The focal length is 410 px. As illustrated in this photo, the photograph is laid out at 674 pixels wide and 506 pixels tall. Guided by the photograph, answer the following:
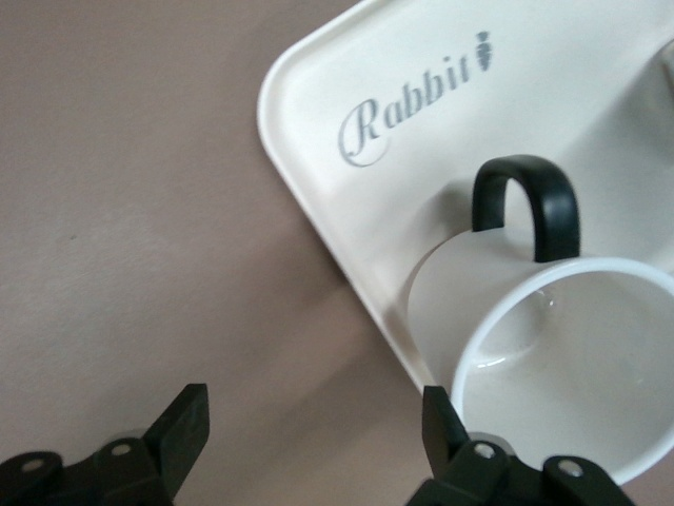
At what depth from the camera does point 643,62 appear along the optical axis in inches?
7.87

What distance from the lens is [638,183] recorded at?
0.22 m

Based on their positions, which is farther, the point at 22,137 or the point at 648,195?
the point at 648,195

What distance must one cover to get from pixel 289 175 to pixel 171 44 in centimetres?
7.9

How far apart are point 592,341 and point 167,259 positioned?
0.21m

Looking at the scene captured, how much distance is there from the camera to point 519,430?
18.8cm

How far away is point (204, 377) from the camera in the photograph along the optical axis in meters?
0.23

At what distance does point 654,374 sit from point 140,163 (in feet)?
0.79

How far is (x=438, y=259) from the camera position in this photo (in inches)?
8.09

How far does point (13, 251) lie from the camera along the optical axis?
20.3cm

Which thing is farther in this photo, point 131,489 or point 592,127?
point 592,127

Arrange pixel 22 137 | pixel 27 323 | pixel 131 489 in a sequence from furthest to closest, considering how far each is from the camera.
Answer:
pixel 27 323
pixel 22 137
pixel 131 489

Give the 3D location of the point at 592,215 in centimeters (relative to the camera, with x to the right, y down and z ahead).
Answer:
(13.6, -2.3, 21.8)

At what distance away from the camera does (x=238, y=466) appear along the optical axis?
0.805 feet

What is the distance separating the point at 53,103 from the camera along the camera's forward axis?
0.19 meters

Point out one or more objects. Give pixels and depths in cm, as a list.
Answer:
- cup (549, 363): 21.2 cm

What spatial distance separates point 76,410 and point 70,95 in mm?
168

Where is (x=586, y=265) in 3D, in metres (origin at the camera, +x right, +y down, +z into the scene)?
(0.083, 0.003, 0.136)
